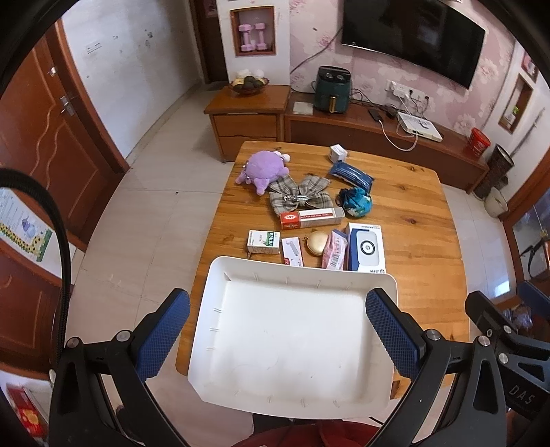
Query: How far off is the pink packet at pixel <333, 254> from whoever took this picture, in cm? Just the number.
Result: 40
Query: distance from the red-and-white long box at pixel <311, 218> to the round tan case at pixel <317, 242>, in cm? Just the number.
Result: 5
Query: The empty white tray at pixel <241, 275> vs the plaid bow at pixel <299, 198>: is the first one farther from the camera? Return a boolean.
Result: false
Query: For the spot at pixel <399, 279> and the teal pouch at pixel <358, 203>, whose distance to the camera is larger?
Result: teal pouch at pixel <358, 203>
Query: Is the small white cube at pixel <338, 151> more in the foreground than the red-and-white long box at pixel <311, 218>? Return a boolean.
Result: false
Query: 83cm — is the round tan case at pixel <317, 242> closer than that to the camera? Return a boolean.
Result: true
